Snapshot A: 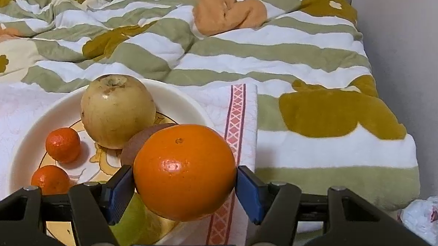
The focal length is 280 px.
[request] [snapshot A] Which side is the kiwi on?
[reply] left
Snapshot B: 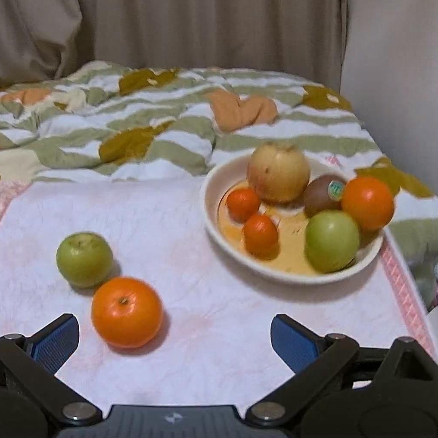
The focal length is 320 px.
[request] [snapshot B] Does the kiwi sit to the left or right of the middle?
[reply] right
